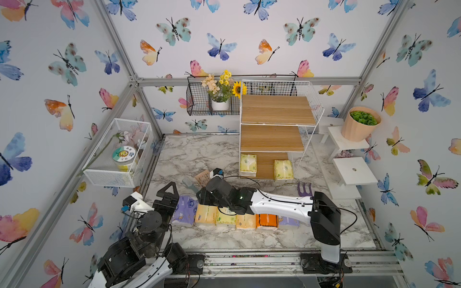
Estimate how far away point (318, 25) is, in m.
0.780
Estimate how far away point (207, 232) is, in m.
0.839
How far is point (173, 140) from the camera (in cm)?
120.6
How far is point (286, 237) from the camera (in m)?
0.825
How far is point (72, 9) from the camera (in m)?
0.624
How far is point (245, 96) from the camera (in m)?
0.824
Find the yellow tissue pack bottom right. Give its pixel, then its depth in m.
(283, 168), 0.988 m
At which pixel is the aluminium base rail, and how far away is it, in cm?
(375, 262), 76.6 cm
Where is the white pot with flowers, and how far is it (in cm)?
(222, 89), 87.8 cm
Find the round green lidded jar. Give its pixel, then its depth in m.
(124, 156), 0.656 m
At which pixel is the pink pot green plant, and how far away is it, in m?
(360, 123), 0.788 m
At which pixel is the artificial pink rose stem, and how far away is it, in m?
(138, 132), 0.798 m
